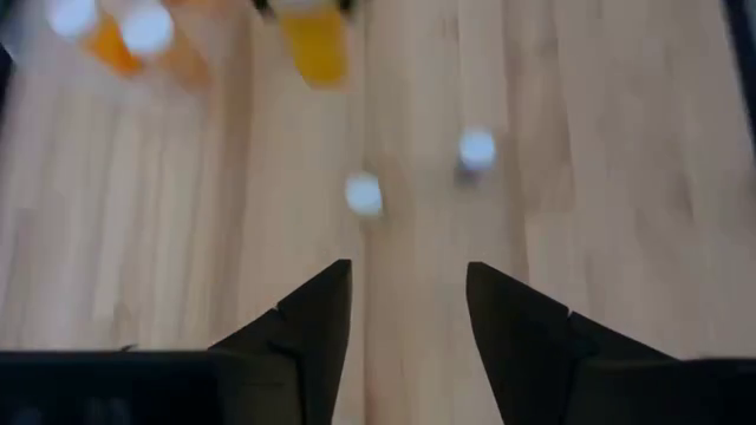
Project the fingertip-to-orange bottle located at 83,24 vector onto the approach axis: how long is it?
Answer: About 27.3 centimetres
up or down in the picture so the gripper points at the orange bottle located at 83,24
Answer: Up
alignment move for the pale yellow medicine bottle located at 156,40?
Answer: Left: 20.2 centimetres / up: 8.6 centimetres
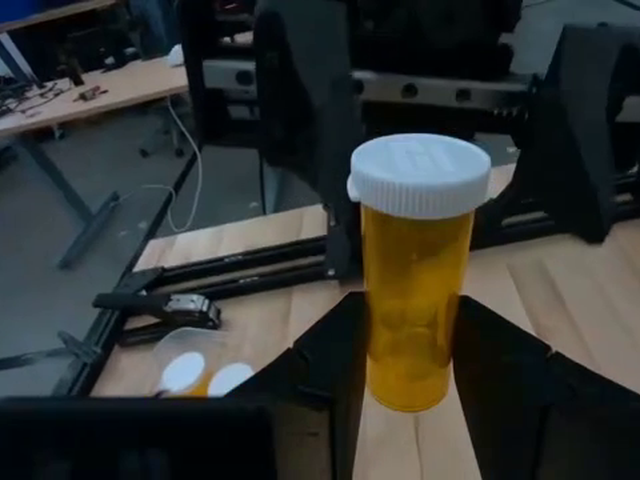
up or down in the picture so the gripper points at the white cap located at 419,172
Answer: Up
